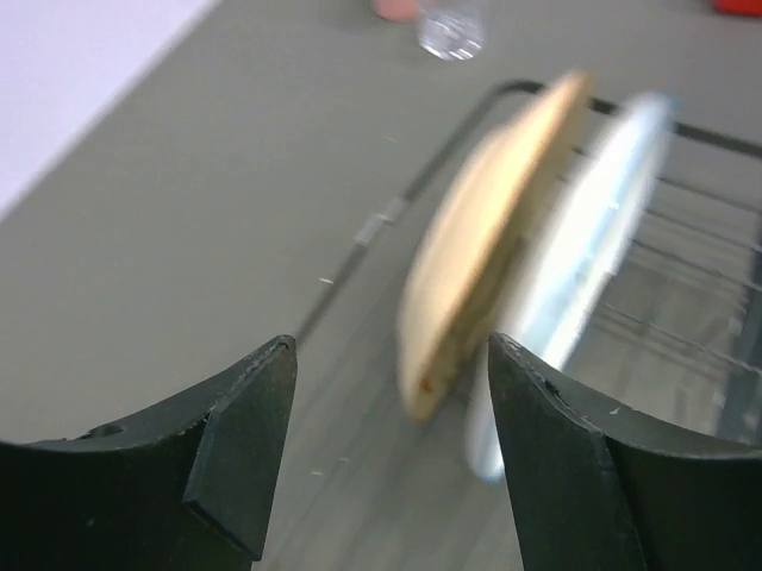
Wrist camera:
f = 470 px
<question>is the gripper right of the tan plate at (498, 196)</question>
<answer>no</answer>
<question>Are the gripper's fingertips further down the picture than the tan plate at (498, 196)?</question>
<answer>Yes.</answer>
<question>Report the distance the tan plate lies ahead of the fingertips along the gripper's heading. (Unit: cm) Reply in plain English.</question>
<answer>5.2 cm from the fingertips.</answer>
